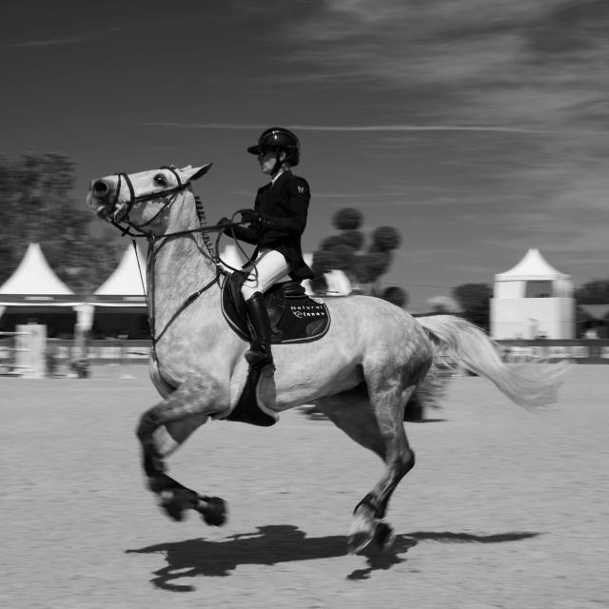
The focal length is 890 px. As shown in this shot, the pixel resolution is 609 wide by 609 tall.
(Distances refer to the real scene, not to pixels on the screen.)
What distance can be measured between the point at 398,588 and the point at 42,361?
68.9 feet

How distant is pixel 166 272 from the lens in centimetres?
589

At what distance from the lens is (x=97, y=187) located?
5598mm

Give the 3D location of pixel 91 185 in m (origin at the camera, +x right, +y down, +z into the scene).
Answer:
(-1.33, -0.75, 5.59)

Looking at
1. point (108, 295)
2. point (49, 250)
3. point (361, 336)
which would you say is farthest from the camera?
point (49, 250)

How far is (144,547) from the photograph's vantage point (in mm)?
6156

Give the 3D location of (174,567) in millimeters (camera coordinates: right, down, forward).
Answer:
(-818, 1656, 5629)

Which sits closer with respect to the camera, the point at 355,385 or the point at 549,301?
the point at 355,385

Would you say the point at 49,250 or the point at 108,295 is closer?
the point at 108,295

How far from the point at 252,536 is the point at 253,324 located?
179 cm

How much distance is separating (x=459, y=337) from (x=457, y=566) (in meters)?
2.00

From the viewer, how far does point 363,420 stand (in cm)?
652

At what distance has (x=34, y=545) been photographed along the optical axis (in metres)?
6.12

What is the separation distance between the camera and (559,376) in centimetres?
704

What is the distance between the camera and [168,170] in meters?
5.91

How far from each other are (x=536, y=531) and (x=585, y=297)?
179 feet

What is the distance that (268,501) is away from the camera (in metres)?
7.82

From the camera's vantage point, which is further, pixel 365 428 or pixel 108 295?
pixel 108 295

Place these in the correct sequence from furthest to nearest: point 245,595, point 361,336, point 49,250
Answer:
point 49,250, point 361,336, point 245,595

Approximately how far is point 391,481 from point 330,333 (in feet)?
3.63

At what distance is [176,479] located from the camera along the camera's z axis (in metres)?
8.94

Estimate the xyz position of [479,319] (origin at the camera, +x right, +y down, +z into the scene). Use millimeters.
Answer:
(9667, 817, 49500)

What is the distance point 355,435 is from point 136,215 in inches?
88.8
